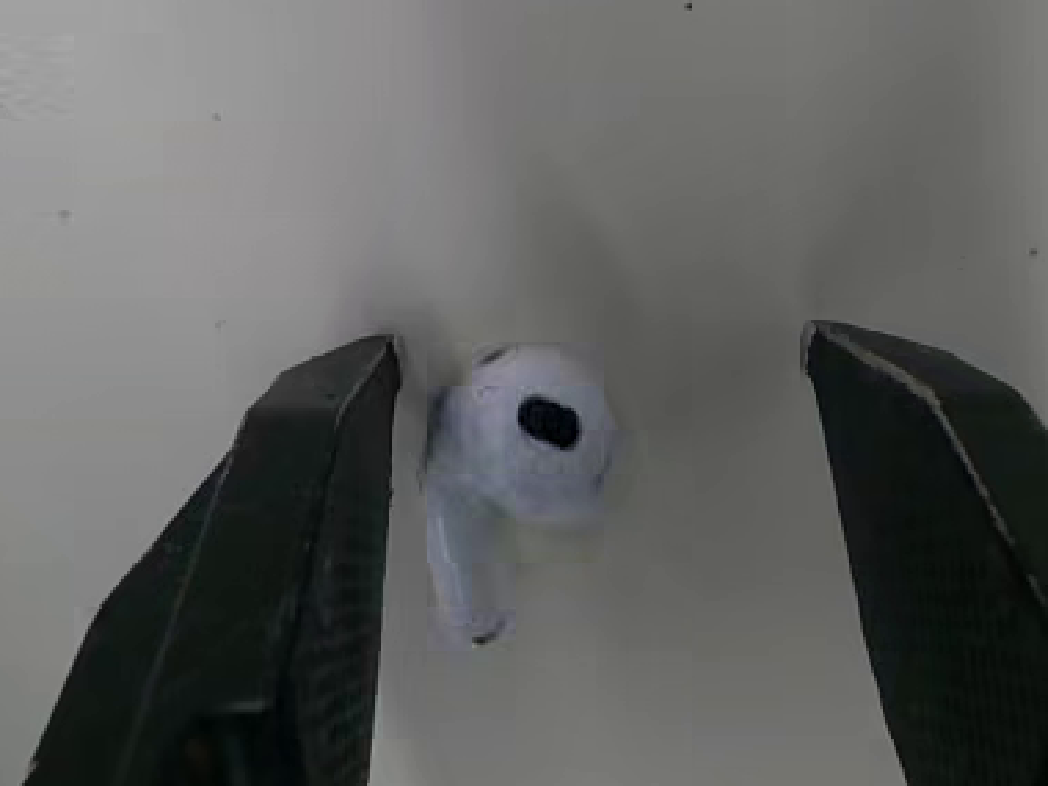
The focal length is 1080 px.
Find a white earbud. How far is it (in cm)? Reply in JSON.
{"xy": [525, 439], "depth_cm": 10.0}
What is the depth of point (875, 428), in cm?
8.5
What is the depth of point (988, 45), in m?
0.10
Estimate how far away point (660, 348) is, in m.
0.10
